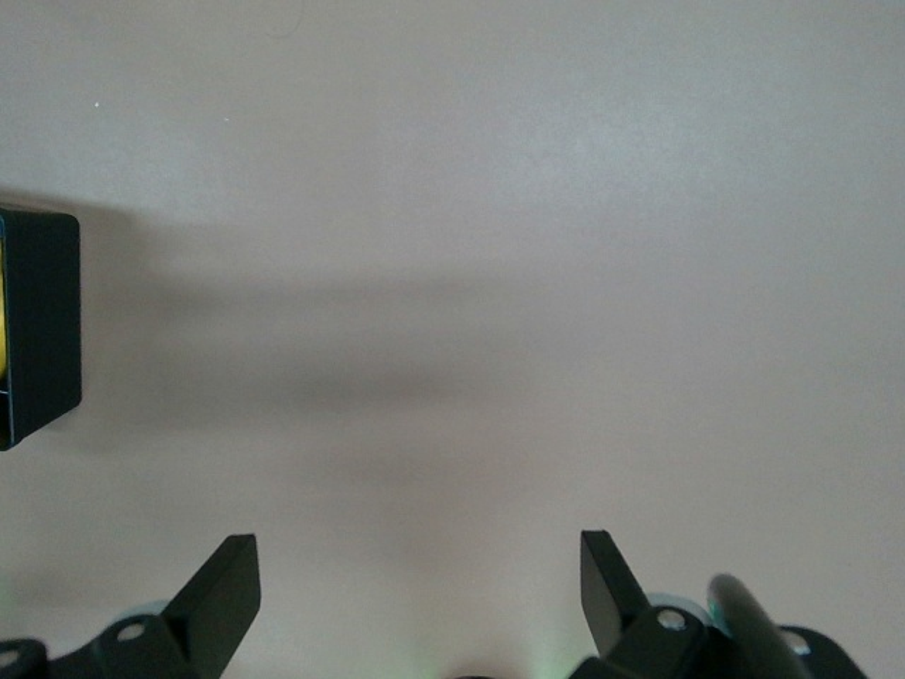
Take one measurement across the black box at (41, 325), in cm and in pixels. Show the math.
Real size ≈ 21.9 cm
Edges: (41, 212), (41, 426)
Apparent size = 426 - 212 = 214 px
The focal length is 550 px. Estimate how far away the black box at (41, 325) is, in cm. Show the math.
Depth = focal length · real size / apparent size = 550 · 21.9 / 214 = 56.3 cm
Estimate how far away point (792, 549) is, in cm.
60.5
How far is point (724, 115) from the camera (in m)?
0.510
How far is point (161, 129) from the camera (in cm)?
56.1
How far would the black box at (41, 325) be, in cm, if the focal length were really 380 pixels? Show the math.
Depth = focal length · real size / apparent size = 380 · 21.9 / 214 = 38.9 cm
